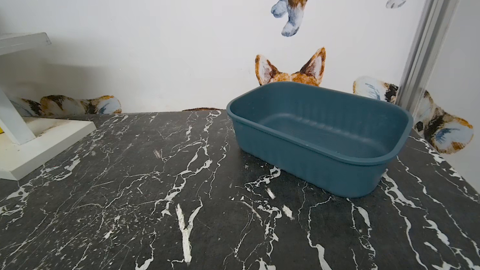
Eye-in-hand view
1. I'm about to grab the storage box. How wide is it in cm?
21.2
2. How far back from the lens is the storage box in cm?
38.2
